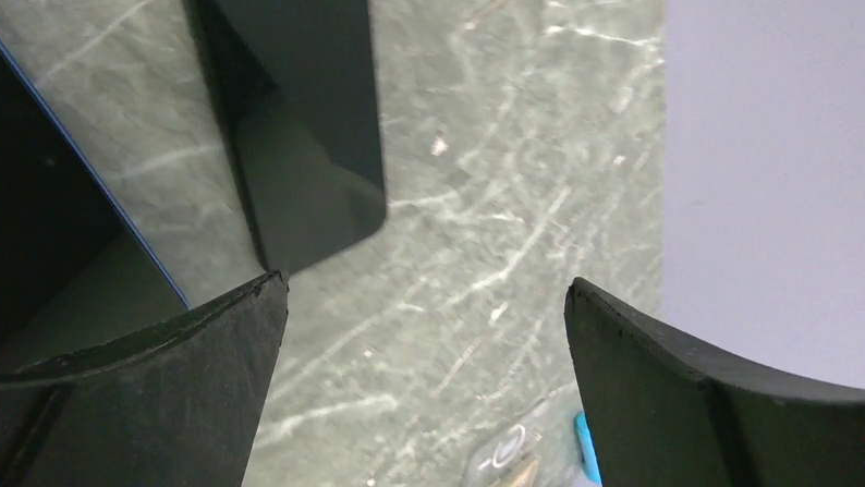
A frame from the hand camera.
- Quick one: is the phone seen at (278,13) leftward of the tool tip?
- Yes
- How far ahead of the fingertips is the phone seen at (278,13), measured along the gripper's pointing direction in millimetres?
- 92 millimeters
